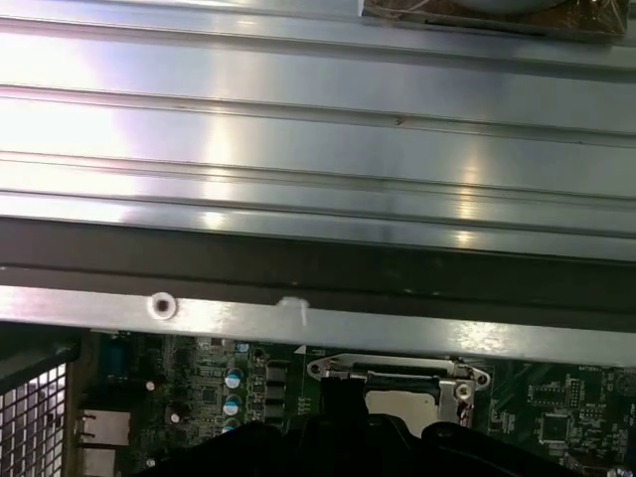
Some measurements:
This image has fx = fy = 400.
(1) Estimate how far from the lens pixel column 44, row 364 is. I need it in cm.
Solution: ~16 centimeters
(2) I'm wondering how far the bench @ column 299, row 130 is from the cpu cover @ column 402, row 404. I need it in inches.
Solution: ~7 inches
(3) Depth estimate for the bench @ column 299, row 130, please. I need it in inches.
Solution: ~9 inches
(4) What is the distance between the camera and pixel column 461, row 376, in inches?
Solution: ~9 inches
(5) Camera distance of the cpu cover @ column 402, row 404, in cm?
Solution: ~21 centimeters
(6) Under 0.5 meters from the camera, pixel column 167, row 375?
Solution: Yes
